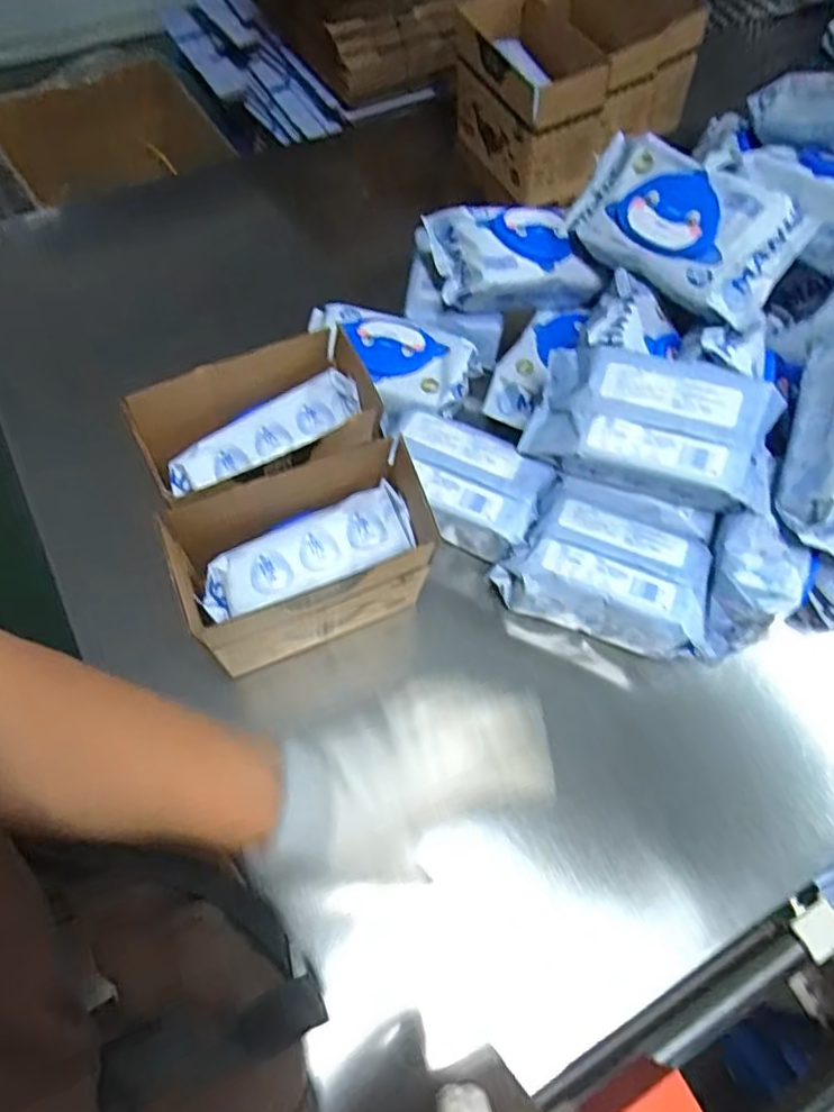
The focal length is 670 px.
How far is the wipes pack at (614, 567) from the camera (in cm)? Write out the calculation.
Endpoints: (492, 567), (704, 639)
Real size ≈ 21.2 cm
Size in the image = sqrt((704 - 492)^2 + (639 - 567)^2) = 224 px
Depth = focal length * real size / size in the image = 670 * 21.2 / 224 = 63.4 cm
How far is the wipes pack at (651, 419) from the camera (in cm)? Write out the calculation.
Endpoints: (544, 387), (759, 452)
Real size ≈ 20.6 cm
Size in the image = sqrt((759 - 544)^2 + (452 - 387)^2) = 225 px
Depth = focal length * real size / size in the image = 670 * 20.6 / 225 = 61.3 cm
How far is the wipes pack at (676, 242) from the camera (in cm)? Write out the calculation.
Endpoints: (592, 176), (782, 277)
Real size ≈ 20.8 cm
Size in the image = sqrt((782 - 592)^2 + (277 - 176)^2) = 215 px
Depth = focal length * real size / size in the image = 670 * 20.8 / 215 = 64.8 cm
